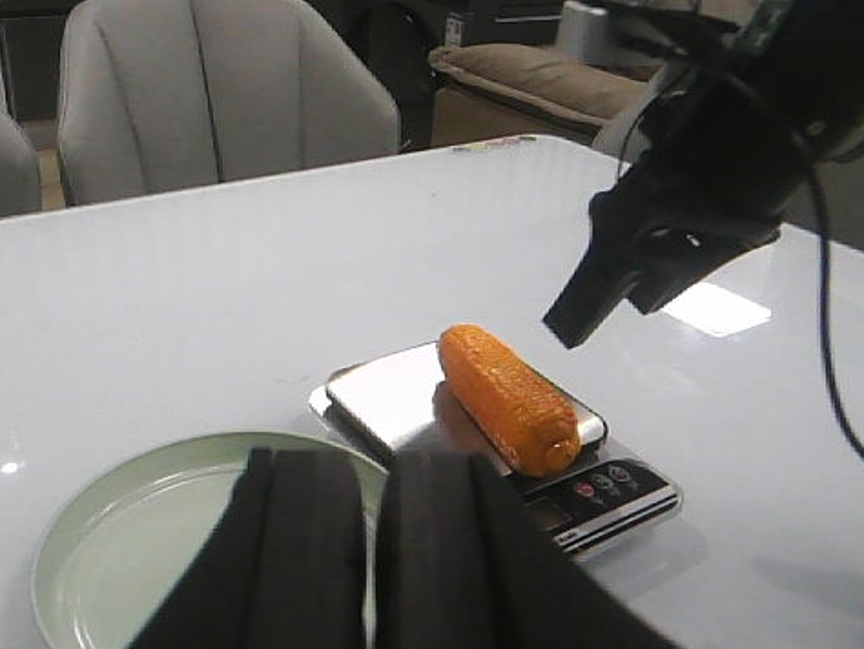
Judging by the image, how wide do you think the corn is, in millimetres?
Approx. 44 millimeters

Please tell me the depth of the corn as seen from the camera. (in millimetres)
Approx. 494 millimeters

